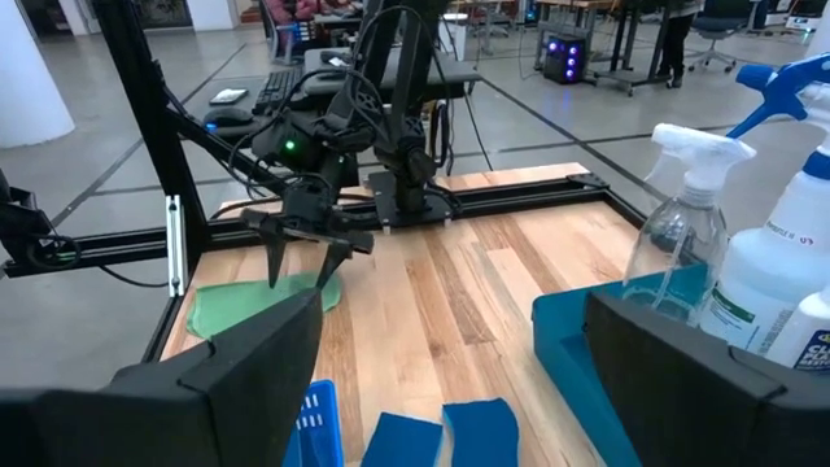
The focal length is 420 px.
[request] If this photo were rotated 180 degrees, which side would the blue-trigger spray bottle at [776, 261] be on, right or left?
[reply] Left.
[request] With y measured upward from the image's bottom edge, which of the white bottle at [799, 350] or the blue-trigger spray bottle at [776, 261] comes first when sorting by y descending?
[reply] The blue-trigger spray bottle.
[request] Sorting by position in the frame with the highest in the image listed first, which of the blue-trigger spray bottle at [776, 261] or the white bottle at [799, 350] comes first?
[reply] The blue-trigger spray bottle.
